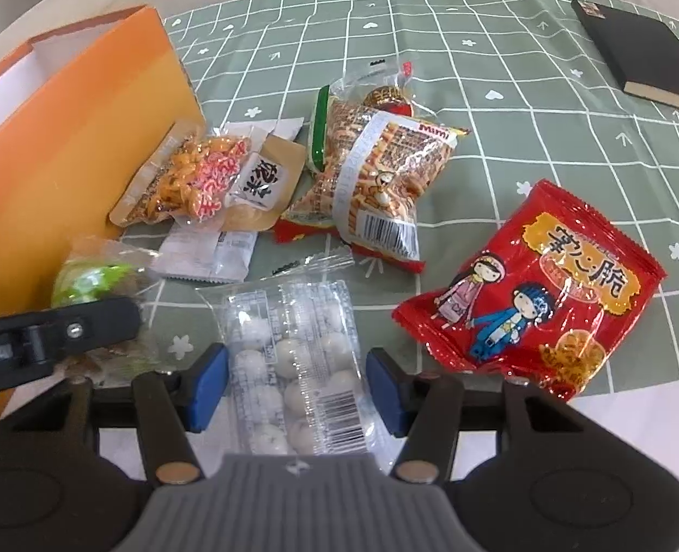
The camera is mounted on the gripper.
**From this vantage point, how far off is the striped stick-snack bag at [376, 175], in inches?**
~7.1 inches.

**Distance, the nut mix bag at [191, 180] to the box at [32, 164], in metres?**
~0.096 metres.

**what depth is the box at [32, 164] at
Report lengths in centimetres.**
~17.2 centimetres.

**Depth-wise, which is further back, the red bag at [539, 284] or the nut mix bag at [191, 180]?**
The nut mix bag.

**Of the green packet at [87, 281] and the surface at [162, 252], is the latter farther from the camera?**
Yes.

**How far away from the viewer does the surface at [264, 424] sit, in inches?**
~5.1 inches.

